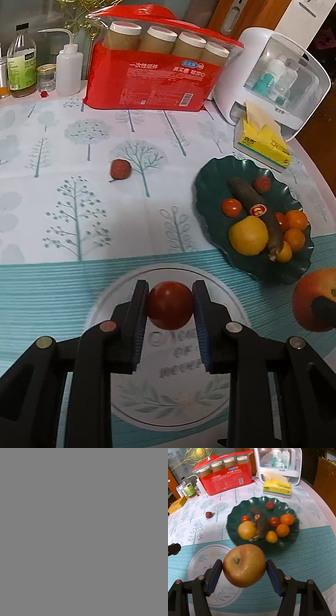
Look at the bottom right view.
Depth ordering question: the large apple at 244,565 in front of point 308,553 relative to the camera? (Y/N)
Y
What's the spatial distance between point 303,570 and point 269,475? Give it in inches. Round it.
16 inches
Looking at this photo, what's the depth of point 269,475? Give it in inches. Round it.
13 inches
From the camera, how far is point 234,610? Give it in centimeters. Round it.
15 centimeters
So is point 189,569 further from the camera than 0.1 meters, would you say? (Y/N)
Y
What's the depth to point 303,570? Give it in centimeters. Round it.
19 centimeters
